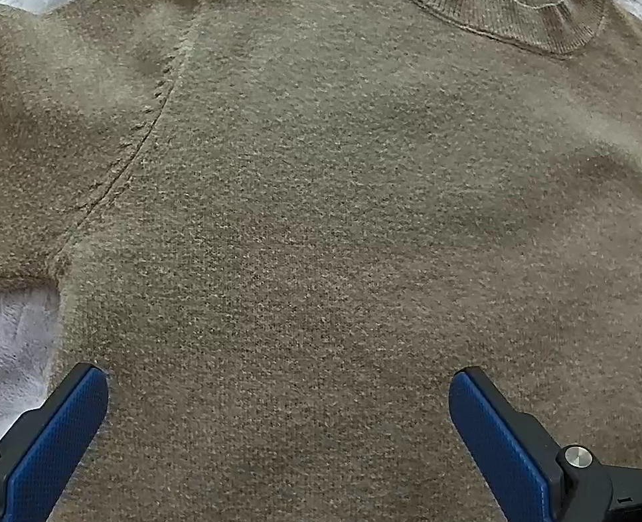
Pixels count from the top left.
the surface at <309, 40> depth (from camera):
16.5 cm.
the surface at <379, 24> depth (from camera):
16.7 cm.
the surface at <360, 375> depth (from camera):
13.7 cm.
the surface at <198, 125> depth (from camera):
15.3 cm.
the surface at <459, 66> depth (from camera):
16.5 cm.
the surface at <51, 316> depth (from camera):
13.9 cm.
